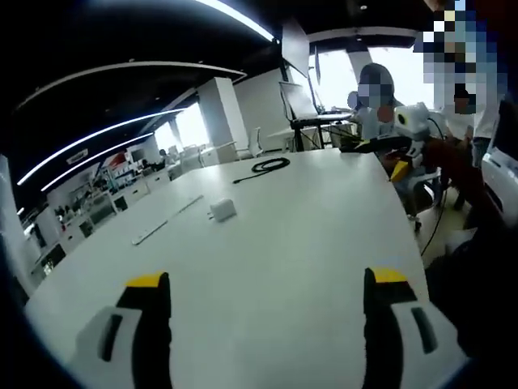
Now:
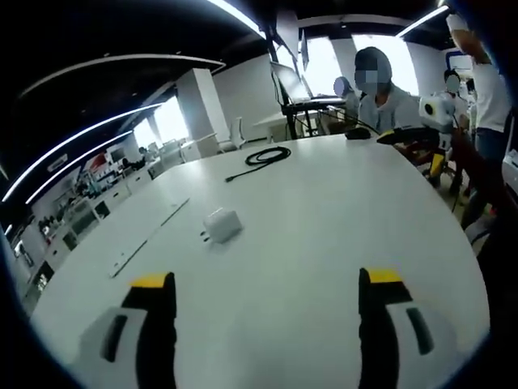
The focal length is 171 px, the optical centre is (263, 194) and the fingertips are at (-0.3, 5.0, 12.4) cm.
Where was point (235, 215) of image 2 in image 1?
[234, 203]
